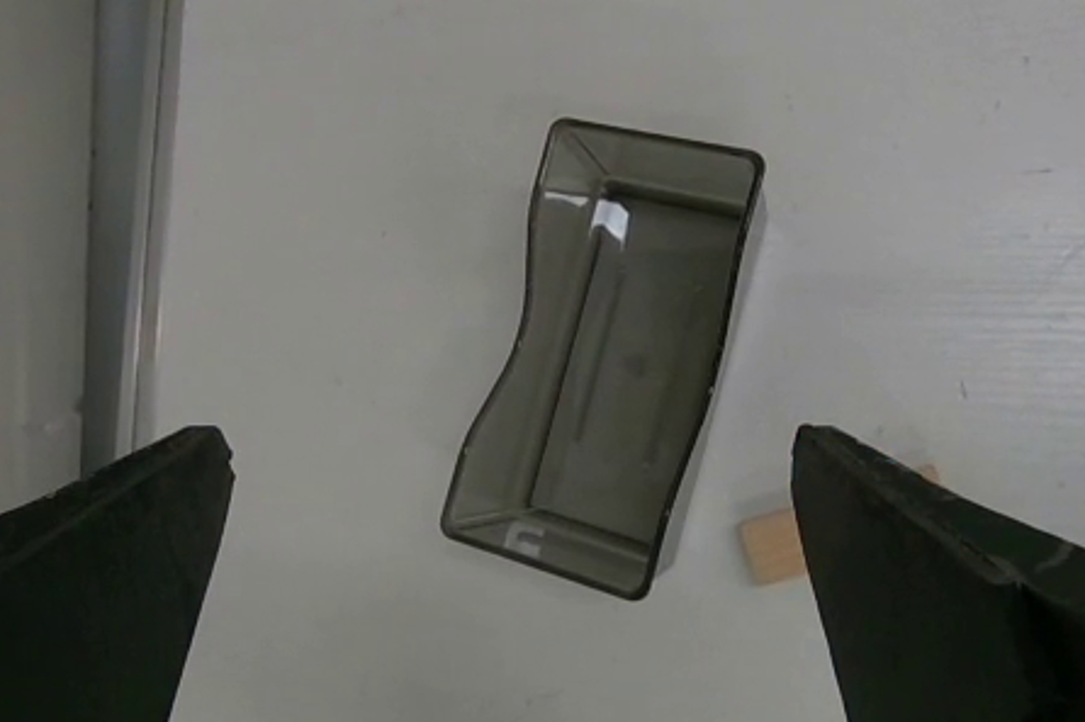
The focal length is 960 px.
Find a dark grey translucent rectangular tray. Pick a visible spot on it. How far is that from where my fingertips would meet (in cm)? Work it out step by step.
Where the fingertips would meet: pixel (502, 445), depth ≈ 14.9 cm
Dark grey translucent rectangular tray: pixel (572, 463), depth ≈ 39.9 cm
Forward = object depth − fingertip depth = 39.9 − 14.9 = 25.0 cm
Right of the fingertips ≈ 2.0 cm
Down from the fingertips ≈ 3.4 cm
Distance = √(forward² + right² + down²) = √(25.0² + 2.0² + 3.4²) = 25.3 cm
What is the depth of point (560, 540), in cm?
38.9
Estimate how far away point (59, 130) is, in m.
0.546
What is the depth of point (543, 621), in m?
0.396
